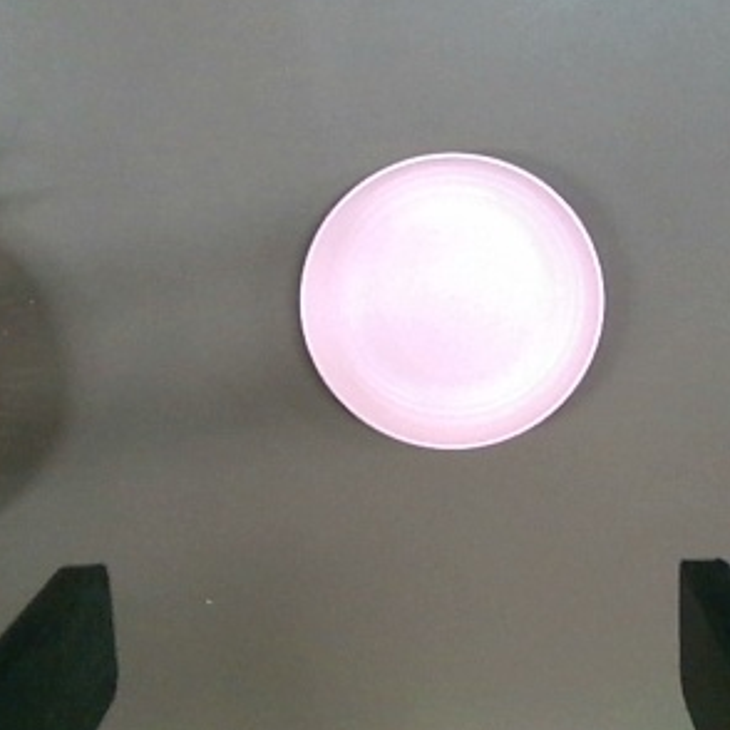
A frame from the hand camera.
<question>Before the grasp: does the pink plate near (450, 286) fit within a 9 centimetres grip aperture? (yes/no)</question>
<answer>no</answer>
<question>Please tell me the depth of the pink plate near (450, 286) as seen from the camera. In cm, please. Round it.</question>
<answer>around 64 centimetres</answer>
